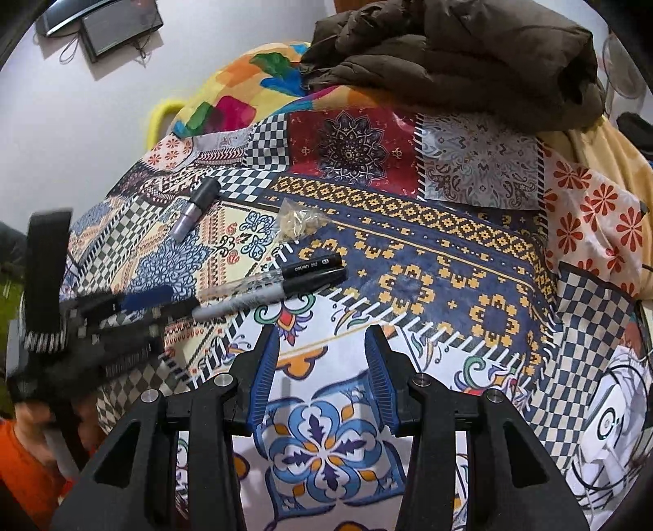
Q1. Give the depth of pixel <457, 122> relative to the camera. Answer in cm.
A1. About 22.4 cm.

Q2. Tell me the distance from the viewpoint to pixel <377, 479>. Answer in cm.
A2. Looks like 10.8 cm.

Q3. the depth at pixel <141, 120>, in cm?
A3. Pixel <141, 120> sits about 84.4 cm away.

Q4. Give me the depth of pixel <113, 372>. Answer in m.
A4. Its depth is about 0.098 m.

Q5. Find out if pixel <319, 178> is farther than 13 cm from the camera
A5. yep

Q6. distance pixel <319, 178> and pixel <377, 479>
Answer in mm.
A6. About 280 mm apart.

